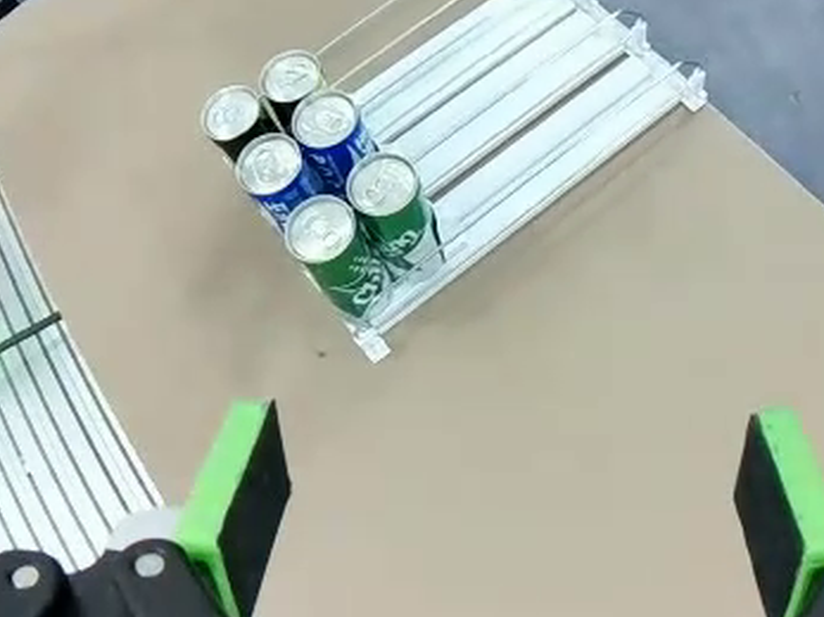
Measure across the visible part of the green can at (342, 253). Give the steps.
Real span ≈ 4.8 cm
Edges: (313, 277), (365, 235)
Span in the image = sqrt((365 - 313)^2 + (277 - 235)^2) = 67 px
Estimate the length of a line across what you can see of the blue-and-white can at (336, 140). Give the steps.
Real span ≈ 4.6 cm
Edges: (308, 156), (362, 126)
Span in the image = sqrt((362 - 308)^2 + (156 - 126)^2) = 62 px
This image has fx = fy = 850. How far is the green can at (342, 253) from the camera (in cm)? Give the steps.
Distance from the camera = focal length * real span / span in the image = 850 * 4.8 / 67 = 60.9 cm
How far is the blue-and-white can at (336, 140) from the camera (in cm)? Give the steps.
Distance from the camera = focal length * real span / span in the image = 850 * 4.6 / 62 = 63.1 cm
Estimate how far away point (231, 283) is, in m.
0.740
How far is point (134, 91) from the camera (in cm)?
85.5
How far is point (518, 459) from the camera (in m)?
0.644
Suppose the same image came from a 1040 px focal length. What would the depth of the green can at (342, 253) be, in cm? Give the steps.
Distance from the camera = focal length * real span / span in the image = 1040 * 4.8 / 67 = 74.5 cm
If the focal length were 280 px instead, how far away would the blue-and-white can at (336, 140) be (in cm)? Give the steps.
Distance from the camera = focal length * real span / span in the image = 280 * 4.6 / 62 = 20.8 cm
